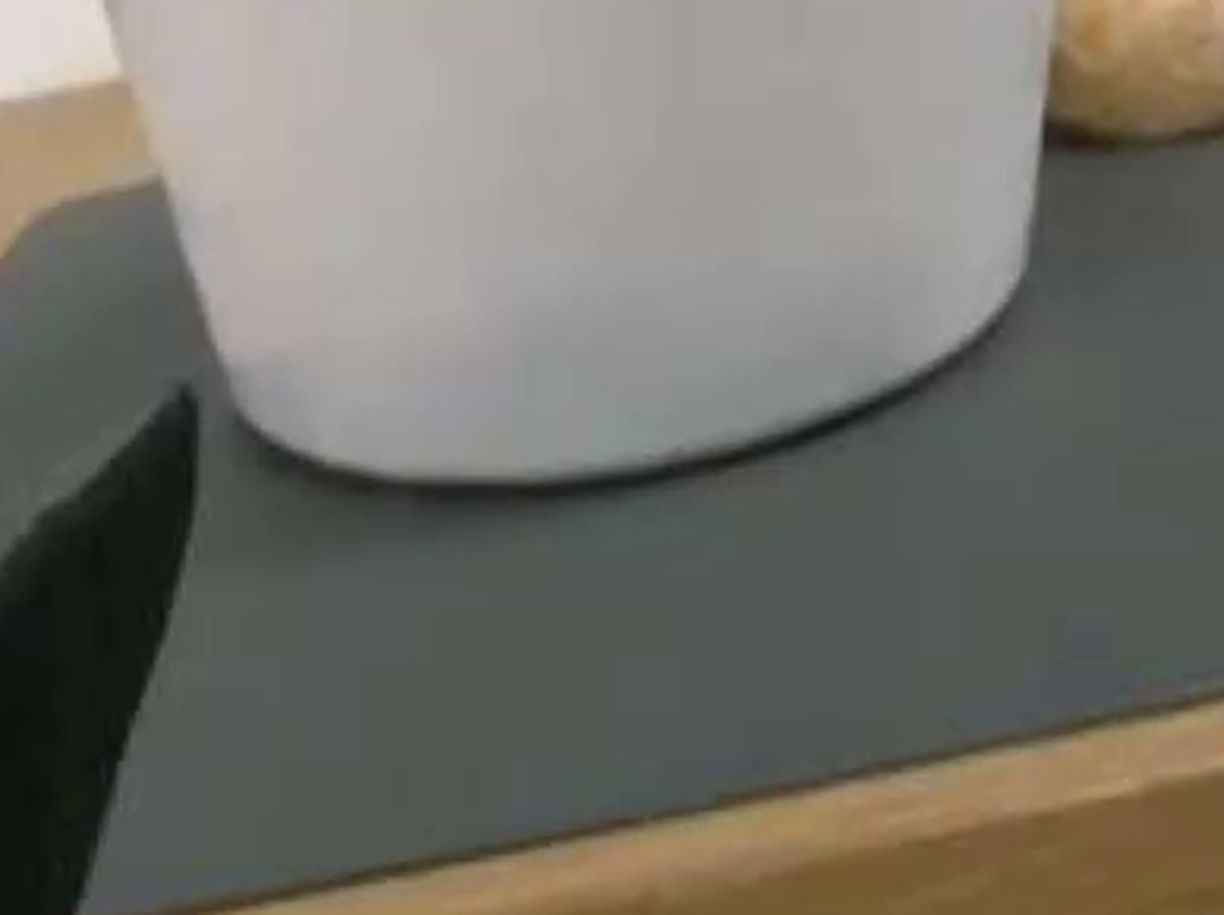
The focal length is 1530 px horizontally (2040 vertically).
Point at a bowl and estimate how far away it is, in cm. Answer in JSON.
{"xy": [605, 124], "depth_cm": 25.6}
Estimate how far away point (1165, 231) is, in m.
0.360
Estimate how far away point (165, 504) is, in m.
0.120
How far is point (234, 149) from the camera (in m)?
0.280
